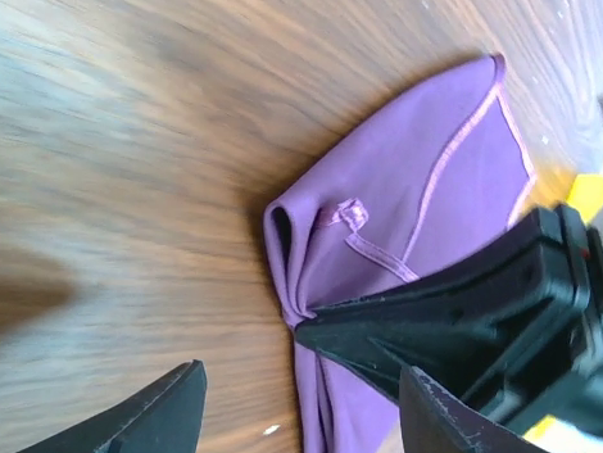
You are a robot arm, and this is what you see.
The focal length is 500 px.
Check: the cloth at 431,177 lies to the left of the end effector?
No
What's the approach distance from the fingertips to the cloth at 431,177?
Approximately 18.0 cm.
